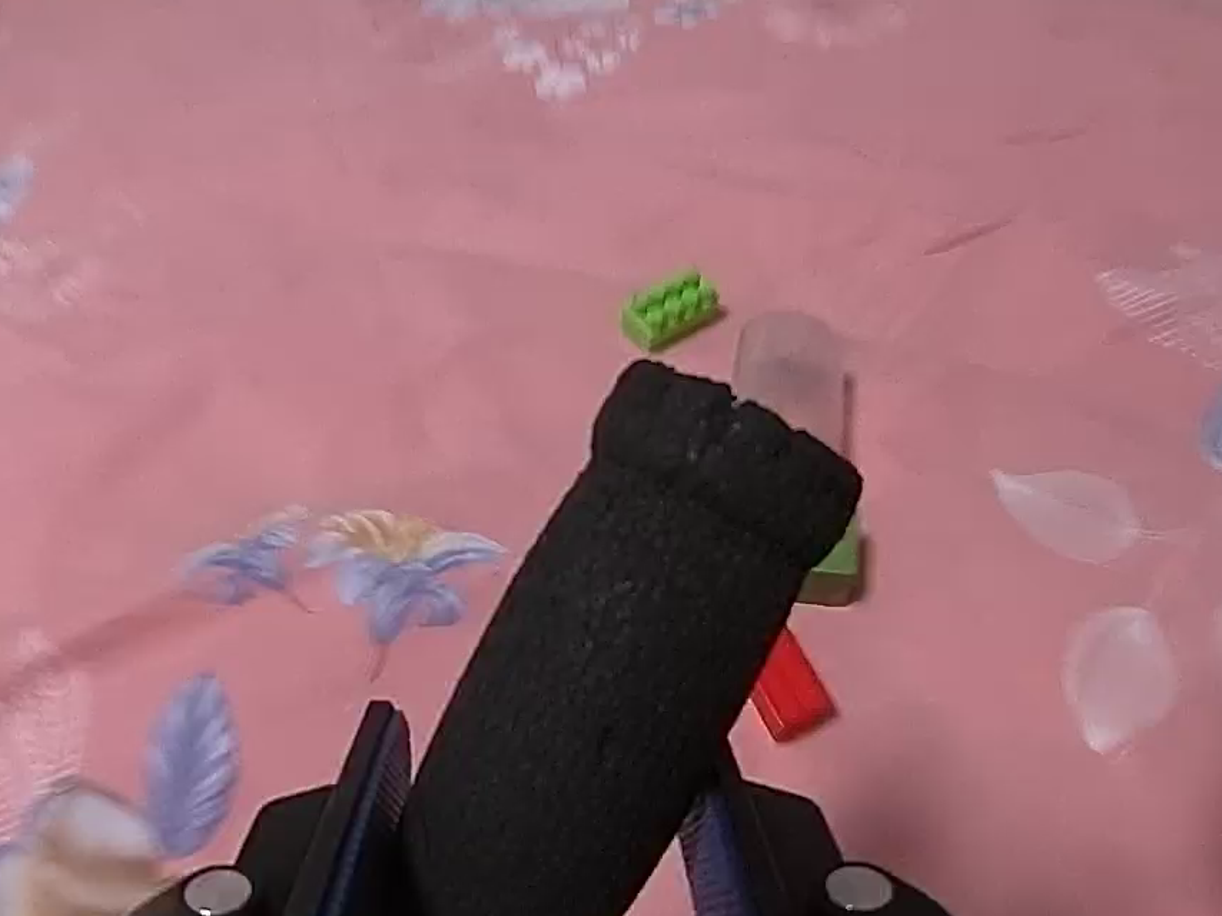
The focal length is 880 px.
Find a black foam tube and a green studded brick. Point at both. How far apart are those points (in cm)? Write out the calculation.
Black foam tube: pixel (624, 703), depth ≈ 9.0 cm
Green studded brick: pixel (670, 308), depth ≈ 39.2 cm
Gap across the image ≈ 12.3 cm
Depth gap = 39.2 - 9.0 = 30.2 cm
Distance = √(gap across the image² + depth gap²) = √(12.3² + 30.2²) = 32.6 cm
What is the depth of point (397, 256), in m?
0.474
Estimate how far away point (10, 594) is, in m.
0.379
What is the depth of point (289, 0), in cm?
77.2
